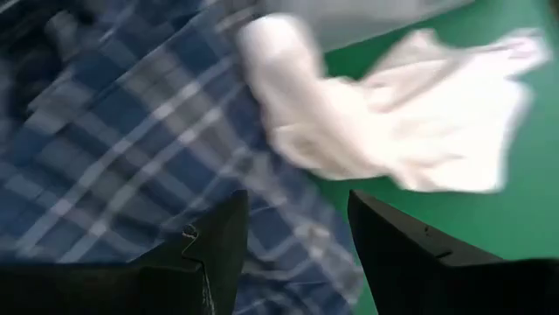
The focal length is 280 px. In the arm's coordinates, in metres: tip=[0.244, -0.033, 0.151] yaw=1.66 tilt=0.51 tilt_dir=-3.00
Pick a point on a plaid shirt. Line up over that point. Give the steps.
Plaid shirt: at (136, 145)
Spot straight below the gripper: (298, 202)
Gap right in the picture ≈ -0.084 m
Gap up in the picture ≈ 0.029 m
Picture right, in the arm's axes = (cos(yaw), sin(yaw)) = (cos(1.66), sin(1.66)) = (-0.089, 0.996)
Picture up, in the arm's axes = (-sin(yaw), cos(yaw)) = (-0.996, -0.089)
Move = gap right · picture right + gap up · picture up = -0.084 · (-0.089, 0.996) + 0.029 · (-0.996, -0.089) = (-0.021, -0.086) m
Target = tip + move = (0.244, -0.033) + (-0.021, -0.086) = (0.223, -0.119) m
Distance to move = √((-0.021)² + (-0.086)²) = 0.089 m
Lined up before moving (within 0.02 m)? 0.089 ≥ 0.02, so no
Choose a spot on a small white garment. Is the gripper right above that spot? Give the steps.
Small white garment: at (414, 125)
Spot straight below the gripper: (298, 202)
Gap right in the picture ≈ 0.092 m
Gap up in the picture ≈ 0.058 m
Picture right, in the arm's axes = (cos(yaw), sin(yaw)) = (cos(1.66), sin(1.66)) = (-0.089, 0.996)
Picture up, in the arm's axes = (-sin(yaw), cos(yaw)) = (-0.996, -0.089)
Move = gap right · picture right + gap up · picture up = 0.092 · (-0.089, 0.996) + 0.058 · (-0.996, -0.089) = (-0.066, 0.086) m
Target = tip + move = (0.244, -0.033) + (-0.066, 0.086) = (0.178, 0.053) m
Distance to move = √((-0.066)² + 0.086²) = 0.108 m
Lined up (within 0.02 m)? 0.108 ≥ 0.02, so no
